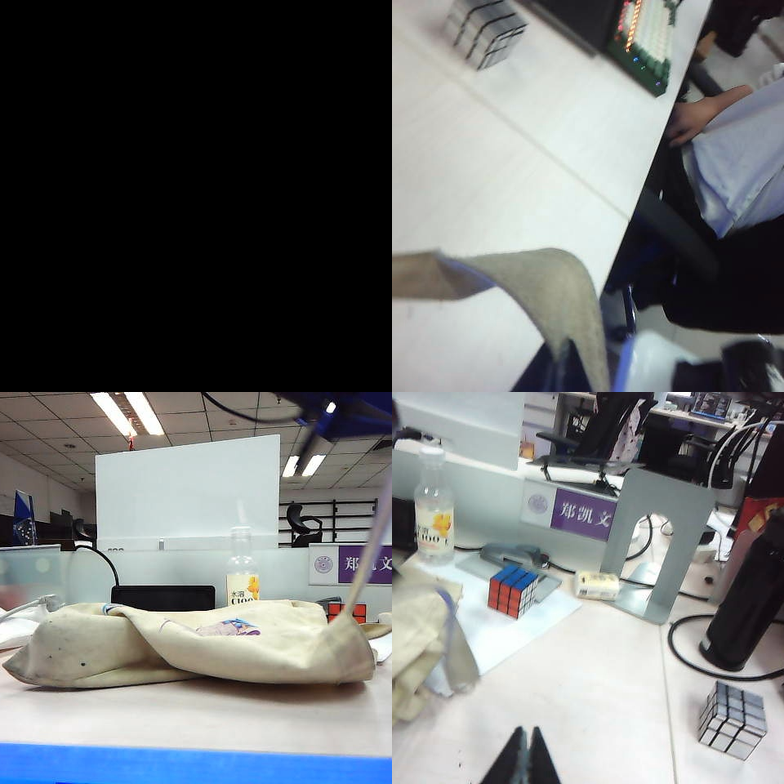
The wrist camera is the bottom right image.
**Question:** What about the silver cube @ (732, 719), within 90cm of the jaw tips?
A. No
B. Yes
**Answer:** B. Yes

